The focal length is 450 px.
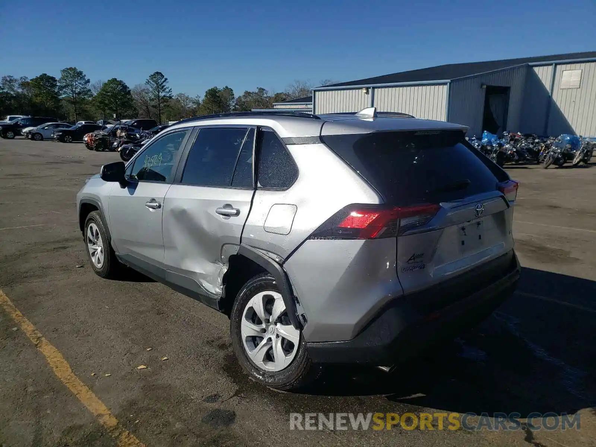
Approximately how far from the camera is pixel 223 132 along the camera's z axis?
147 inches

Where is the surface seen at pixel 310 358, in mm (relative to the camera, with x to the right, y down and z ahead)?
(76, 847, 2836)

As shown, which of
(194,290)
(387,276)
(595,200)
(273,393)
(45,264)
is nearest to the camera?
(387,276)

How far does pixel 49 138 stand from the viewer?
40.0 metres

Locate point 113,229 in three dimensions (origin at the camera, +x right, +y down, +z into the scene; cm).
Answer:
(-196, 6, 482)

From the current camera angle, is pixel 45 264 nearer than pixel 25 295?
No

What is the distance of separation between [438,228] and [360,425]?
131 centimetres

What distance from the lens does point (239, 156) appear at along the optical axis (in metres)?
3.51

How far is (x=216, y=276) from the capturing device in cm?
351

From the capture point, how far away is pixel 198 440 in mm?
2666

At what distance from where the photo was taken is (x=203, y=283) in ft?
11.9

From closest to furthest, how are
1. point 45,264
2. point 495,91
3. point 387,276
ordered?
point 387,276
point 45,264
point 495,91

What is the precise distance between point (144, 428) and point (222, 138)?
7.22ft

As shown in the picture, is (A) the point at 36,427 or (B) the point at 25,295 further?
(B) the point at 25,295

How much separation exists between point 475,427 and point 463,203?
1380 mm

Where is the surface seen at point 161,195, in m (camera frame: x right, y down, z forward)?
(-1.22, -0.25, 4.04)

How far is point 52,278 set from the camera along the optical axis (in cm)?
543

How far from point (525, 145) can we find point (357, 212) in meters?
20.9

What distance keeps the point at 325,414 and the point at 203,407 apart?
2.62ft

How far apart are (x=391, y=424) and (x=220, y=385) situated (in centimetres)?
121

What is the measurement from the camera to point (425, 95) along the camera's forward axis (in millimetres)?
22938

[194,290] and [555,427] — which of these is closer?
[555,427]

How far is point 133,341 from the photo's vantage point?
154 inches
